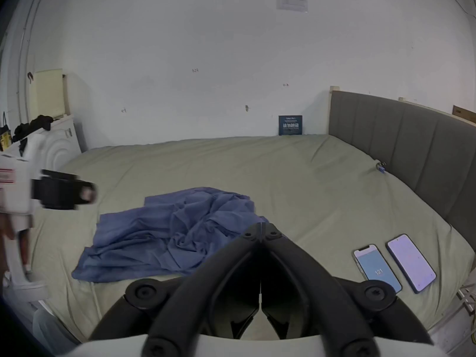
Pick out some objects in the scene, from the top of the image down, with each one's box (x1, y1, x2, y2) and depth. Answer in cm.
1. dark blue box: [279, 115, 302, 135]; 118.8 cm
2. blue cloth: [72, 187, 267, 282]; 33.6 cm
3. smartphone: [353, 244, 402, 293]; 26.5 cm

